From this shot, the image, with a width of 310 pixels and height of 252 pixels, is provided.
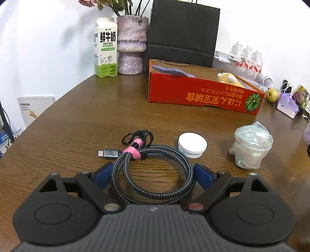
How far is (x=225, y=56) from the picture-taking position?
474mm

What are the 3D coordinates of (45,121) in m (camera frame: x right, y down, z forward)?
(-0.224, -0.015, 0.236)

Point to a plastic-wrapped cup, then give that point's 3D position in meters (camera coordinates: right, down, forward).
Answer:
[251, 147], at (0.129, 0.024, 0.161)

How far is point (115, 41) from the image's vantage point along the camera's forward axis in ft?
1.463

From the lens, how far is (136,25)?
423mm

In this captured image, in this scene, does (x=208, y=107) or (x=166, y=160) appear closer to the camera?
(x=166, y=160)

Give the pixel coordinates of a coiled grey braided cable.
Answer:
(166, 150)

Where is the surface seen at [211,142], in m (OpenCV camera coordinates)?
(0.097, 0.022, 0.232)

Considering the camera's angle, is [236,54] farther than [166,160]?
Yes

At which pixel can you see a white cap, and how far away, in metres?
[192,144], 0.196 metres

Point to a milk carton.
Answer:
[106, 48]

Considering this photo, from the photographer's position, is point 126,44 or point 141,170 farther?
point 126,44

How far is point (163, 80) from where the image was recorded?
30.2cm

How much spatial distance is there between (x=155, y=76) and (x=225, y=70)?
392 millimetres

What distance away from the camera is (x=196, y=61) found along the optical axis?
0.496m

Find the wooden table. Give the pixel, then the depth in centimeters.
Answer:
(97, 120), 25.8 centimeters

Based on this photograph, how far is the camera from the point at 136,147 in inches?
7.07

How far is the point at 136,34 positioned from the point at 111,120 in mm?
380

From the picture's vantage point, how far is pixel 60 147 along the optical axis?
18.7cm

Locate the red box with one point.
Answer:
(203, 97)

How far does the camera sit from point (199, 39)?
44.9cm

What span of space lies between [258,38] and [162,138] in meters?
0.756

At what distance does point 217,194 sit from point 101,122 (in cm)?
23.2
